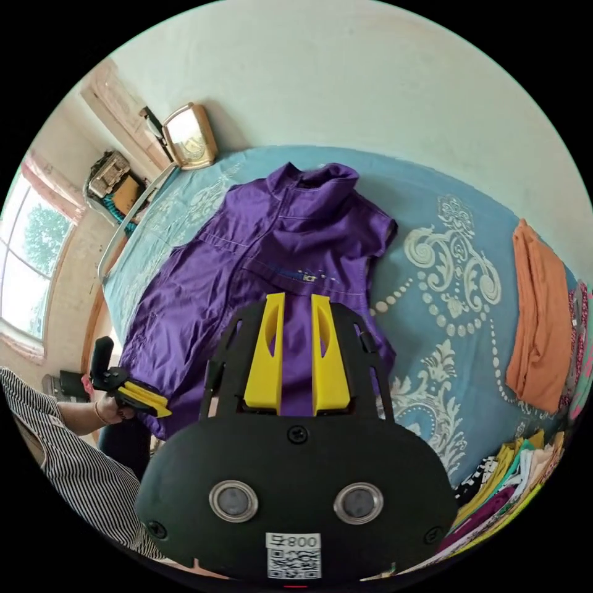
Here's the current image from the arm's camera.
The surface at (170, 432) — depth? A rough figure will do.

From the viewpoint of this photo, the surface at (170, 432) is 0.25 m away.

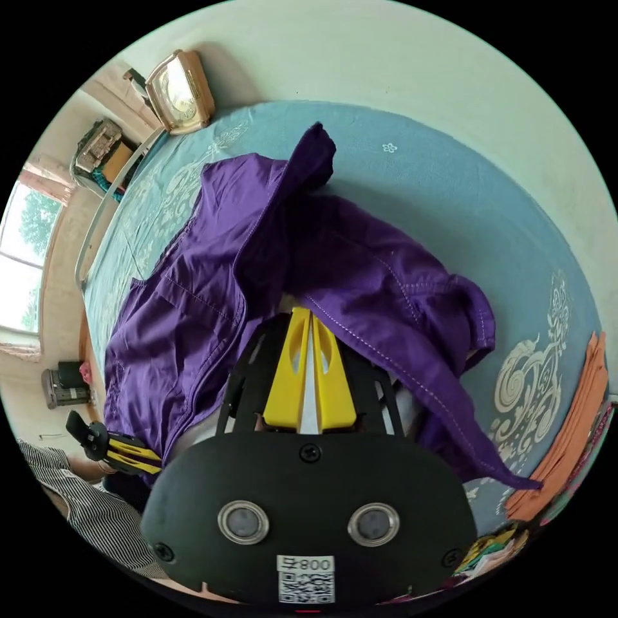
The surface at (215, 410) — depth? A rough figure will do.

From the viewpoint of this photo, the surface at (215, 410) is 0.18 m away.

